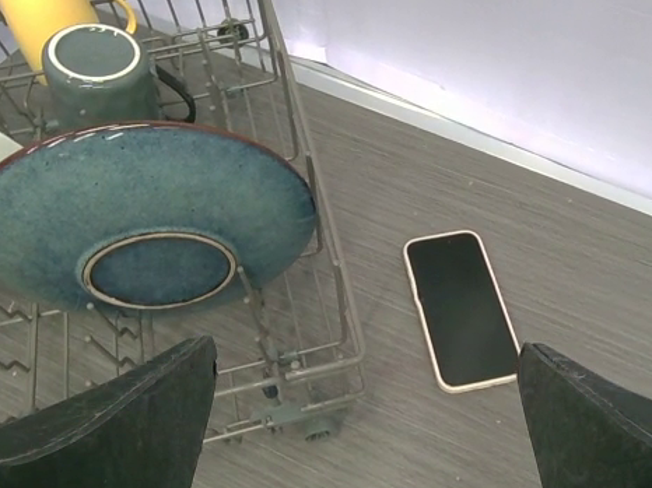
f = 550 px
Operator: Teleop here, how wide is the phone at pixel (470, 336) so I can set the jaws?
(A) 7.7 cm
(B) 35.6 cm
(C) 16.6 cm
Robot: A
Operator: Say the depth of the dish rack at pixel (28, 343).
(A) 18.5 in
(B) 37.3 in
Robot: A
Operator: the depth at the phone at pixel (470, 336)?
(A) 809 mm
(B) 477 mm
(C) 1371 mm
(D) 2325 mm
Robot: B
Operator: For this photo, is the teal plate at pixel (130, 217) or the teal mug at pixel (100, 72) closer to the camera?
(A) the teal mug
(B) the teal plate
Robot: B
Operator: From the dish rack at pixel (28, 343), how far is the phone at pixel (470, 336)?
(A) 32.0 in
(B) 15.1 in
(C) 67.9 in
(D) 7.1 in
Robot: B
